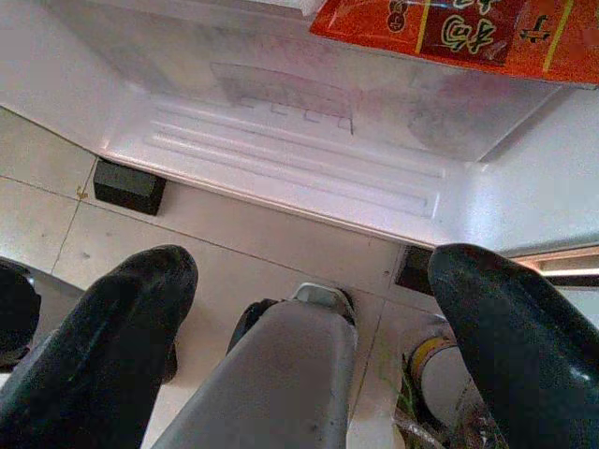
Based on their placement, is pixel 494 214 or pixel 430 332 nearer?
pixel 494 214

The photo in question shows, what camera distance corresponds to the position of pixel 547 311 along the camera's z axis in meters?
0.064

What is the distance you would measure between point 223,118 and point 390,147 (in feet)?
0.757

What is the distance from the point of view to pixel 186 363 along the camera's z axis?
62.6 centimetres

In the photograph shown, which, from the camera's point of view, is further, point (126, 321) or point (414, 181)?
point (414, 181)

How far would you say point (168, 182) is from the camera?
649 mm

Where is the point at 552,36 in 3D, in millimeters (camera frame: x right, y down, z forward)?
(136, -98, 205)

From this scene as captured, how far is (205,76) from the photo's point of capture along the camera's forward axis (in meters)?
0.447

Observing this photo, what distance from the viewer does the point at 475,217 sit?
45.5 centimetres

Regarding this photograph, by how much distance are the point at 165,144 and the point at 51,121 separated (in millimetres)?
138

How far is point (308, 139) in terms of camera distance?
0.503 metres

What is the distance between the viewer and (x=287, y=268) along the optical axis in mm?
611

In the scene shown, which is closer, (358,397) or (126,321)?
(126,321)

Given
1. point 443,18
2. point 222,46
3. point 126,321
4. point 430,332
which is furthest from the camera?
point 430,332

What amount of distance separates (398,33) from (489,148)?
0.239 meters

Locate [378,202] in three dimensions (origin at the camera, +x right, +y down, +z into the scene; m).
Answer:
(0.101, -0.021, 0.485)

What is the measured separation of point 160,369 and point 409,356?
21.01 inches

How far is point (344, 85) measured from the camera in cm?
37.4

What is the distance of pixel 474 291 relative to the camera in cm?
8.1

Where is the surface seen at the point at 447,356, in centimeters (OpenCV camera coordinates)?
(18.1, 16.8, 46.3)

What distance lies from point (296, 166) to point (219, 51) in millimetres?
178

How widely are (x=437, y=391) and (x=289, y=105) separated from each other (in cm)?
39.4

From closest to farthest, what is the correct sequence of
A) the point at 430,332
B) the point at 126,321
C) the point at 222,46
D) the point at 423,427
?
the point at 126,321
the point at 222,46
the point at 423,427
the point at 430,332
